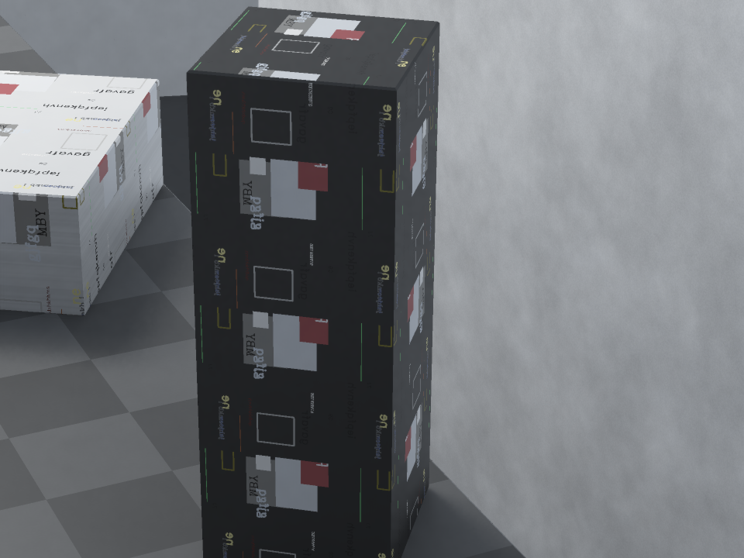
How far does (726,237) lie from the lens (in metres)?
0.95

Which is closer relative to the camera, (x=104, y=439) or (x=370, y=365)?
(x=370, y=365)

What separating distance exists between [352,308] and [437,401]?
0.61 meters

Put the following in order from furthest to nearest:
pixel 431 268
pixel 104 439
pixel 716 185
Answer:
pixel 716 185
pixel 104 439
pixel 431 268

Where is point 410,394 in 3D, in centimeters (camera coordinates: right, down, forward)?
(1.4, 4.3, 73.5)

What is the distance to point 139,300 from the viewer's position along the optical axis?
37.48 inches

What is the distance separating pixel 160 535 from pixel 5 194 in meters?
0.22

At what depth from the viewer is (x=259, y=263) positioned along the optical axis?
68.9 centimetres

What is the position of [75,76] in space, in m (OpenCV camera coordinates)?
(-0.159, -0.108, 1.056)

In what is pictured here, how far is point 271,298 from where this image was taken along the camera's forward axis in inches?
27.33

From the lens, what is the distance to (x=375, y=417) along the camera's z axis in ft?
2.31

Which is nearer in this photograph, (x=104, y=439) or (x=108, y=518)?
(x=108, y=518)

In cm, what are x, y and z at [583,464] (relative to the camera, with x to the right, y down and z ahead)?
(12.1, 10.6, 112.7)

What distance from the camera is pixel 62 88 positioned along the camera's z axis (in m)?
1.04

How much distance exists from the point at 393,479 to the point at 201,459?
72 millimetres

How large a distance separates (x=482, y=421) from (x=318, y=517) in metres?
0.52

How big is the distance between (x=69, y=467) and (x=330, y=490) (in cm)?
14.1

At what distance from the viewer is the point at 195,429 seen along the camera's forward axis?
2.757 ft

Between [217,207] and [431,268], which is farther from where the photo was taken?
[431,268]

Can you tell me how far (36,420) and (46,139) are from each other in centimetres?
18.1

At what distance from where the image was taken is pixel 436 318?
1273mm

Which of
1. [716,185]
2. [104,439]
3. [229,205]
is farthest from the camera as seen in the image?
[716,185]

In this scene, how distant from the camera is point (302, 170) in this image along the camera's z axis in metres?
0.67
